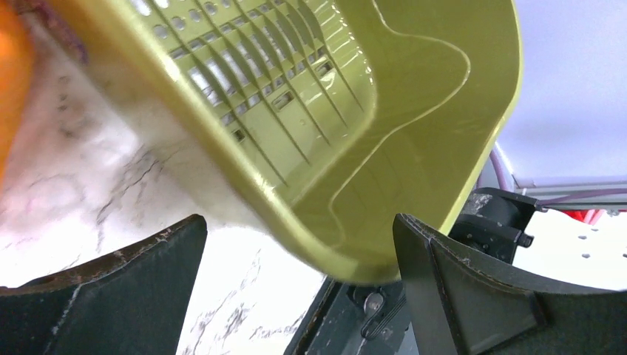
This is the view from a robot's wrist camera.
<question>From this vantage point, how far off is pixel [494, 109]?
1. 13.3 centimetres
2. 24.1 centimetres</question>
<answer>2.</answer>
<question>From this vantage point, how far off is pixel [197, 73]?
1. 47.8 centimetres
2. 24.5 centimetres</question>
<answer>2.</answer>
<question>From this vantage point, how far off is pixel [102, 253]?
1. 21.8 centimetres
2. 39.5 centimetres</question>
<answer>1.</answer>
